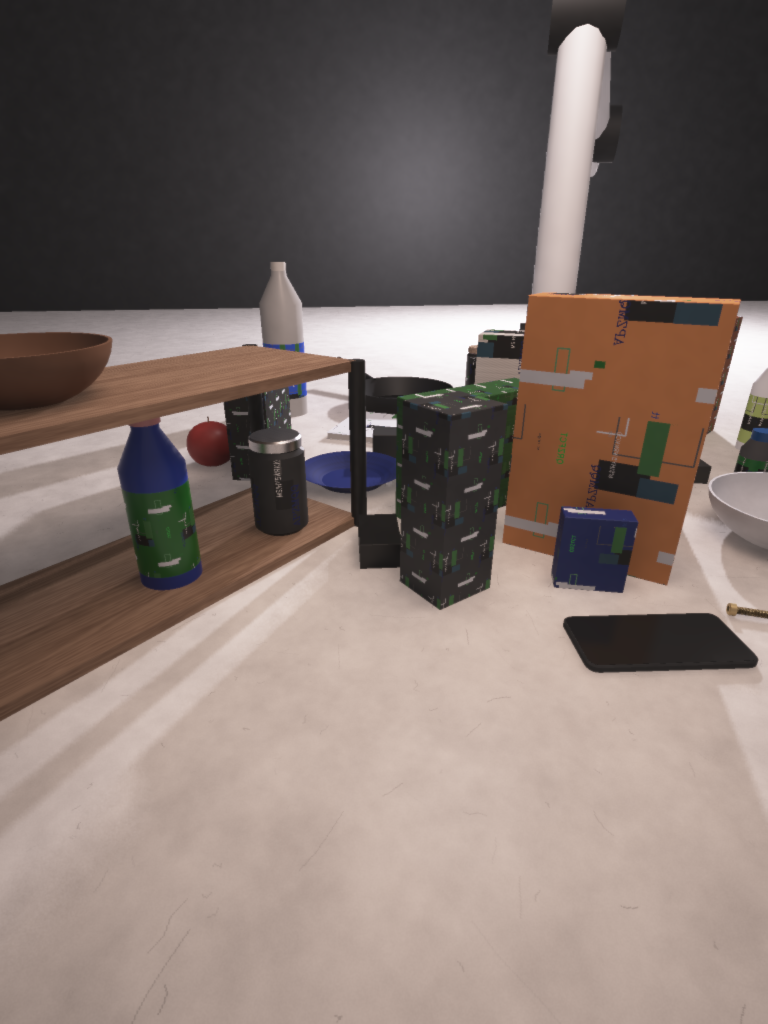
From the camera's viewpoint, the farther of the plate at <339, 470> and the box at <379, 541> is the plate.
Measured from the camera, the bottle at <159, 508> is 538 mm away.
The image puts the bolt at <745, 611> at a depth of 551 mm.
